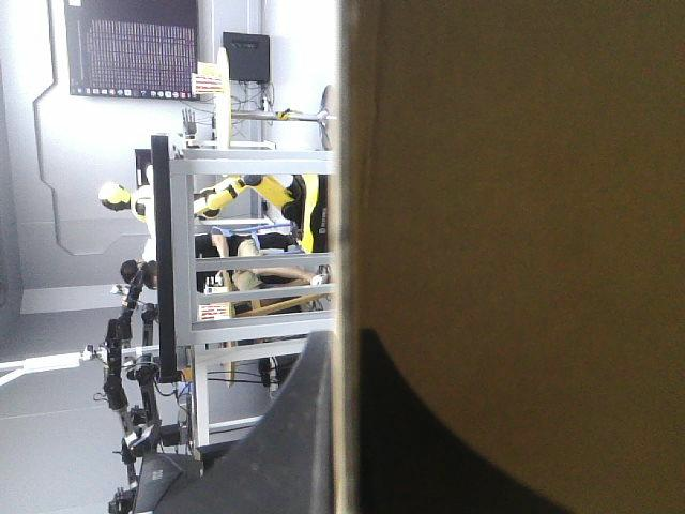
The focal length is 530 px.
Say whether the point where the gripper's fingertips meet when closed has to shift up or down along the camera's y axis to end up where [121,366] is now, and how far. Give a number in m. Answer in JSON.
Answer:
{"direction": "down", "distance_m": 0.504}

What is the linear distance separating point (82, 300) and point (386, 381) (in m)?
6.150

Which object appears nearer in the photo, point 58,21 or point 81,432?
point 81,432

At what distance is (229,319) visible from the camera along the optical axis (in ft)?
6.293

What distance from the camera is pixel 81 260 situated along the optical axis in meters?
5.691

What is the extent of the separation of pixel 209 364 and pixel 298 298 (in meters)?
1.319

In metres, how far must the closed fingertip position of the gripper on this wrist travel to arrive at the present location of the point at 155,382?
2.048

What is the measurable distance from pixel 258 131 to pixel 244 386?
3.118 metres

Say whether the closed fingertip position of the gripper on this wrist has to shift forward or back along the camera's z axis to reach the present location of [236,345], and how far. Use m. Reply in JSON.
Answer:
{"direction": "forward", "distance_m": 1.952}

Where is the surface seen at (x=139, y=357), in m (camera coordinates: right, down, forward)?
(-0.797, 0.509, 2.141)

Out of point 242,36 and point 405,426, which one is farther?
point 242,36

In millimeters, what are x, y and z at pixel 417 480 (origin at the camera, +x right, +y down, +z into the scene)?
(10, 30, 64)

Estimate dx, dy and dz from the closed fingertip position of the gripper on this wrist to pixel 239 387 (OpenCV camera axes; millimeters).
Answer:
(-574, 876, 2955)

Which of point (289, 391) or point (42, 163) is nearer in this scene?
point (289, 391)

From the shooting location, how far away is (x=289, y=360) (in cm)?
230.3

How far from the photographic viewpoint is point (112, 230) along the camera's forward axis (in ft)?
18.701

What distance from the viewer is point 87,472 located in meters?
3.594

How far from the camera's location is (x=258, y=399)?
300.2 centimetres

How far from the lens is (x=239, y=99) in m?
5.404

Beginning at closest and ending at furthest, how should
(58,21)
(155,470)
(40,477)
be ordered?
(155,470), (40,477), (58,21)

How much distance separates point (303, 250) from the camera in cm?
357.5

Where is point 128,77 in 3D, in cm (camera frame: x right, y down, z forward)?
(-208.7, -152.9, 532.5)

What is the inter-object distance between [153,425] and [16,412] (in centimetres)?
264.7

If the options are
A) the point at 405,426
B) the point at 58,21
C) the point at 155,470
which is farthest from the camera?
the point at 58,21

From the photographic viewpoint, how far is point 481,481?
0.208 feet

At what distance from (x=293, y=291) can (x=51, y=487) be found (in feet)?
6.947

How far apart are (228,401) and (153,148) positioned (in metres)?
1.873
